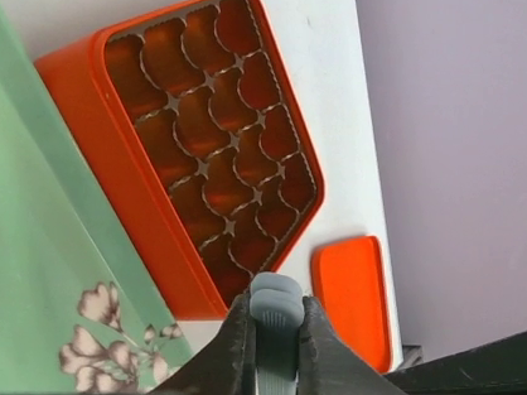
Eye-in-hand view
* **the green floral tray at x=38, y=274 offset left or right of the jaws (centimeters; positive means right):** -12.6
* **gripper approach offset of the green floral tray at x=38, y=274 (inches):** 2.8
